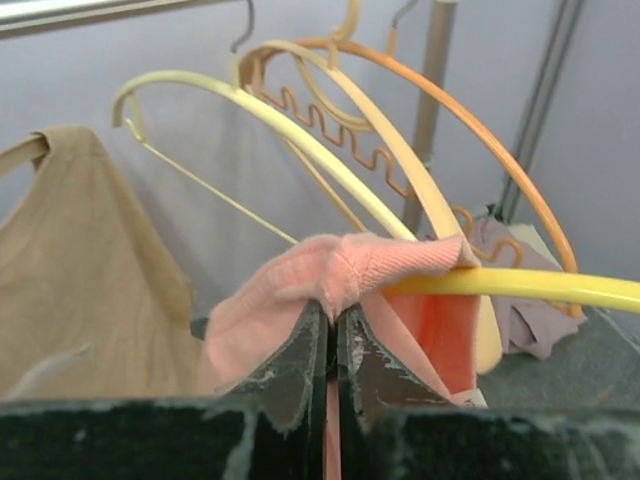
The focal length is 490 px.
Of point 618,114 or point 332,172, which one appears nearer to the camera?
point 332,172

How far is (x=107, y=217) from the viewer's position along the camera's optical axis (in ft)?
1.580

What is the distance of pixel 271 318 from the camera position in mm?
139

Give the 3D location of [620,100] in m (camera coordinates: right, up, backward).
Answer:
(0.441, 0.204, -0.693)

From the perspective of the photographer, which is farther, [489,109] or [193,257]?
[489,109]

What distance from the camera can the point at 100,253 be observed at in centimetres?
47.0

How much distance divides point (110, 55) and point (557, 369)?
71.1 cm

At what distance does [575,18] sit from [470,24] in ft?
0.601

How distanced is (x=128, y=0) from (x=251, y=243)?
19.45 inches

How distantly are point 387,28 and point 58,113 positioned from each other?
0.399 meters

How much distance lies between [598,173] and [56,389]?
2.590 ft

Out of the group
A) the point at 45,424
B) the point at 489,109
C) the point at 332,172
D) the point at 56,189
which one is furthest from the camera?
the point at 489,109

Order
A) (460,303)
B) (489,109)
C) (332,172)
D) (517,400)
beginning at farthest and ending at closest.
1. (489,109)
2. (517,400)
3. (332,172)
4. (460,303)

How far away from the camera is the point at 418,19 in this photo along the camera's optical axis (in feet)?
2.076

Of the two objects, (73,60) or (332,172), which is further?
(73,60)

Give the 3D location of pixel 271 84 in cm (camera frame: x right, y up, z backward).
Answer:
(-5.9, 18.9, -59.9)

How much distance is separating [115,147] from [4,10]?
0.325 meters

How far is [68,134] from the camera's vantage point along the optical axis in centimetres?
42.3

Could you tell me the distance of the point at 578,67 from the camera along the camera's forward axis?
74.5 cm

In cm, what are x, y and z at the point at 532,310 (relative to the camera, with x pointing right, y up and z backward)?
(32.1, -10.6, -71.9)

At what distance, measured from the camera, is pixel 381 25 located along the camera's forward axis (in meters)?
0.615

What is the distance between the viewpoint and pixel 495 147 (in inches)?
13.25

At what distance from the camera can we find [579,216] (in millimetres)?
824
